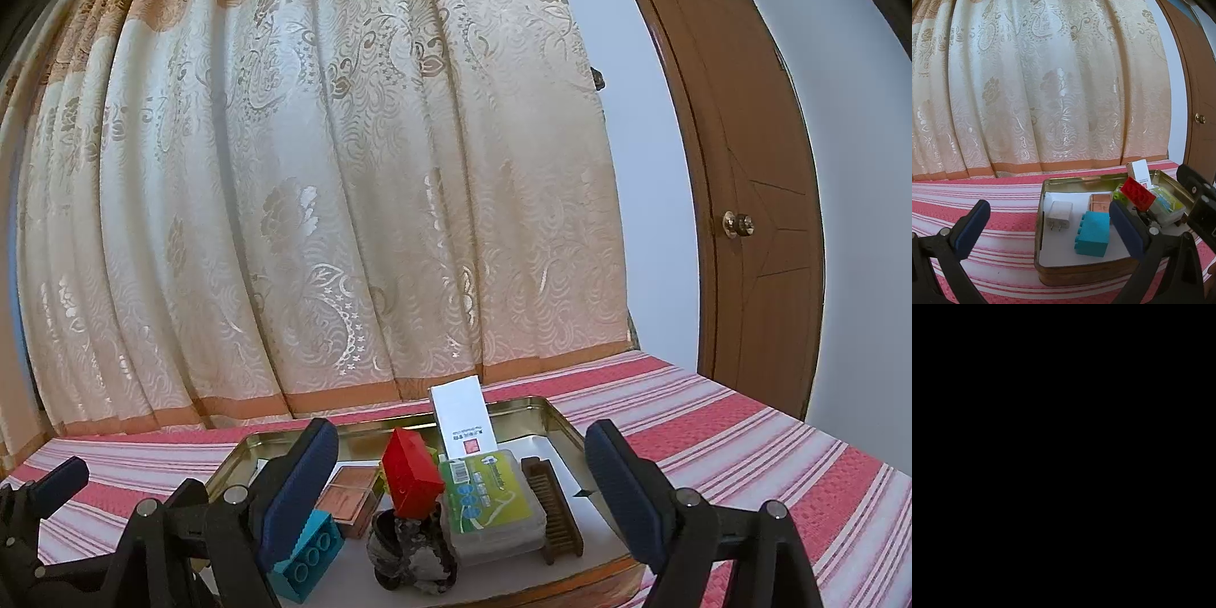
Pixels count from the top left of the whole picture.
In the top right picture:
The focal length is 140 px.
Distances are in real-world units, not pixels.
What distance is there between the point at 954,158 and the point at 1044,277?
1.409ft

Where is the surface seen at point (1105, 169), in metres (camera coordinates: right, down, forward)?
(0.135, 0.054, 0.444)

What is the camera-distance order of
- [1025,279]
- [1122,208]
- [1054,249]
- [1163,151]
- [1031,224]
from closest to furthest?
1. [1122,208]
2. [1025,279]
3. [1054,249]
4. [1031,224]
5. [1163,151]

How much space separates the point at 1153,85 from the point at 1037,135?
1.406 ft

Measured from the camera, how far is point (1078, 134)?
0.408 m

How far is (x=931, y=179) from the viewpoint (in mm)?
357

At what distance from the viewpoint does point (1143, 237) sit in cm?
5.9

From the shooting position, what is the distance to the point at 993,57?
0.301 metres

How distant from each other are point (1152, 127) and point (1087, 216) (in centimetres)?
42.0

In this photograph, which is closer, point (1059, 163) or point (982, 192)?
point (982, 192)

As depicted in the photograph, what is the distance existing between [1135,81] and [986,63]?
44.5 cm

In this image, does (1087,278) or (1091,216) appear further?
(1091,216)

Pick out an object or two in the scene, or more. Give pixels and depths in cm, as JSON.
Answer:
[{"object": "smooth white two-pin plug adapter", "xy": [1058, 216], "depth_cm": 21.3}, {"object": "turquoise plastic studded brick", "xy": [1093, 234], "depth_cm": 15.7}]

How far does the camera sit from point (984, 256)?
0.465 ft

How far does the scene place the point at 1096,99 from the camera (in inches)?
15.70

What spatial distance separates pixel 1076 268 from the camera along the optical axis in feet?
0.327

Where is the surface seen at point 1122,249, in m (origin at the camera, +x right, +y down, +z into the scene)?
(0.088, 0.136, 0.157)

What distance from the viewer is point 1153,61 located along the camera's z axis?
34.9cm
